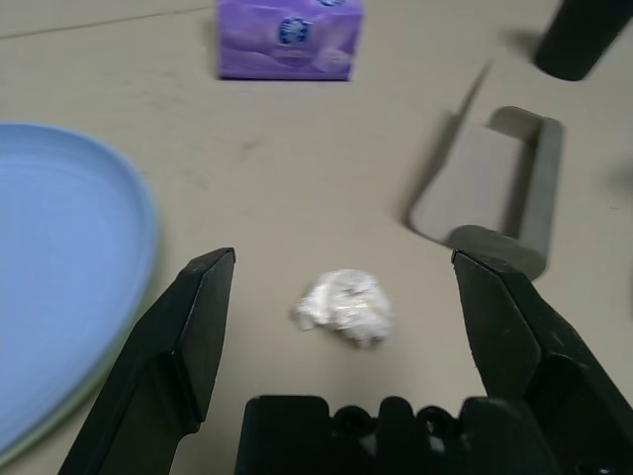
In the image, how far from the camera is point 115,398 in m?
0.067

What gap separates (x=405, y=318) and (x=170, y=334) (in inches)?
5.91

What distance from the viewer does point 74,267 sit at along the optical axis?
18.9cm

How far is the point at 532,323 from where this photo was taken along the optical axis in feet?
0.273

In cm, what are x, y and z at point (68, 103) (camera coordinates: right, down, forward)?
(-18.5, -10.0, 28.5)

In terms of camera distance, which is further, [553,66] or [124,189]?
[553,66]

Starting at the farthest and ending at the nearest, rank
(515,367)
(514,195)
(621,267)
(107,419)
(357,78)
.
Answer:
(357,78) → (514,195) → (621,267) → (515,367) → (107,419)

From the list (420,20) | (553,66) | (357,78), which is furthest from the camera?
(420,20)

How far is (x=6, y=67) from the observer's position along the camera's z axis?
0.302 meters

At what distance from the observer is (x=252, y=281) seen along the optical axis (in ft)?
0.686

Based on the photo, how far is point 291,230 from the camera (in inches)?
9.24

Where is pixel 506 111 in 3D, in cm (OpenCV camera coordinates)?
(15.1, -10.2, 30.8)

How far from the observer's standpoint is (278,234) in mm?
232

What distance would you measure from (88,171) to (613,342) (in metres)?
0.303

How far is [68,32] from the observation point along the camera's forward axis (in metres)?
0.347

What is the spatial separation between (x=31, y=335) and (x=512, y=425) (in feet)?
0.620

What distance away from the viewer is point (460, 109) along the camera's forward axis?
1.127 feet

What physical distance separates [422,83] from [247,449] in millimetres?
370

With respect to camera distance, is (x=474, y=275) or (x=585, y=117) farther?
(x=585, y=117)

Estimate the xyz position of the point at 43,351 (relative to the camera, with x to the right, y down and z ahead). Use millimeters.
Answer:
(-117, 48, 162)

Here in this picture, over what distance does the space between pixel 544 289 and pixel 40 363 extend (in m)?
0.260

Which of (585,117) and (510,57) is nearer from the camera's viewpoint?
(585,117)

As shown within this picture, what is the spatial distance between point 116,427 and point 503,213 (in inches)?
10.36
